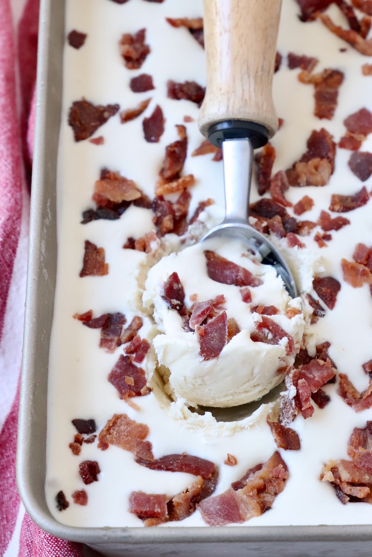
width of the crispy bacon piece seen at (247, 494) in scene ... 14 mm
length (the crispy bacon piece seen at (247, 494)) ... 34 mm
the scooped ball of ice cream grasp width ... 57 mm
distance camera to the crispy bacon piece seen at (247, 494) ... 320 mm
